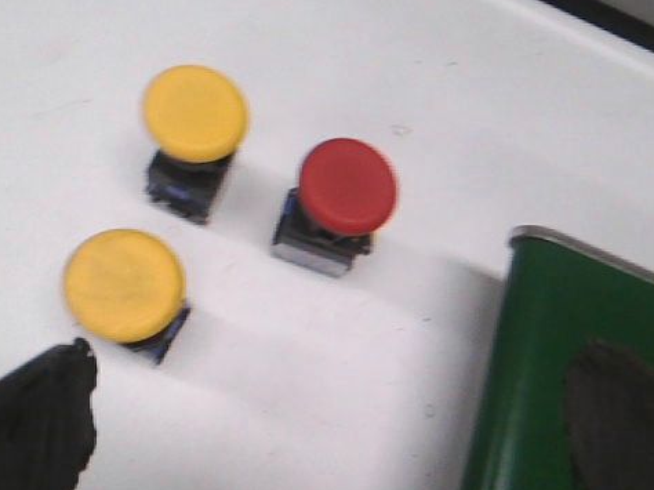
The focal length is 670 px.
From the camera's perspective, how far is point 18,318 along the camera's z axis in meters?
0.281

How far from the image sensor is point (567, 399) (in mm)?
106

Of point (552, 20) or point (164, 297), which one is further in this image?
point (552, 20)

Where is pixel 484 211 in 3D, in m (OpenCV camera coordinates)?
(0.080, -0.017, 0.341)

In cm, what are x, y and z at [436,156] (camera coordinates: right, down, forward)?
(5.6, -4.5, 34.4)

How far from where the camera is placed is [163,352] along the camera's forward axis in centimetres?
27.1

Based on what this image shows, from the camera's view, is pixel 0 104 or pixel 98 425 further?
pixel 0 104

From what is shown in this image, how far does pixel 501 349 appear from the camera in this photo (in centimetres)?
25.4

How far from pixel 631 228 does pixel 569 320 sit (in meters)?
0.128

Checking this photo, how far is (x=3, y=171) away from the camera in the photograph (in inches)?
11.68

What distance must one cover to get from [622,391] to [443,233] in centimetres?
24.4

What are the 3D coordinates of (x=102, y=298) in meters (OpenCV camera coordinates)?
(-0.072, 0.017, 0.218)

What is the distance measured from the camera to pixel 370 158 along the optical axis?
0.253 meters

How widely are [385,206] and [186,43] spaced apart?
5.89 inches

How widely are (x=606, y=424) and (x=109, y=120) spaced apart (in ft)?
0.894

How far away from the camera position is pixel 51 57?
31.7cm

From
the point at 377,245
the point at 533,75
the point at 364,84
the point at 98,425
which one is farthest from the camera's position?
the point at 533,75

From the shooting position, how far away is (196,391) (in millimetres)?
287

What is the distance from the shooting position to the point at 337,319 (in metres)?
0.309

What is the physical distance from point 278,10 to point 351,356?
18.1cm

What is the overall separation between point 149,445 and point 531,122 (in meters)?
0.249

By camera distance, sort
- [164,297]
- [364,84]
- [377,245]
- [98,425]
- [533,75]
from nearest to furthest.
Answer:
[164,297] < [98,425] < [377,245] < [364,84] < [533,75]

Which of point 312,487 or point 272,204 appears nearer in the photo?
point 312,487
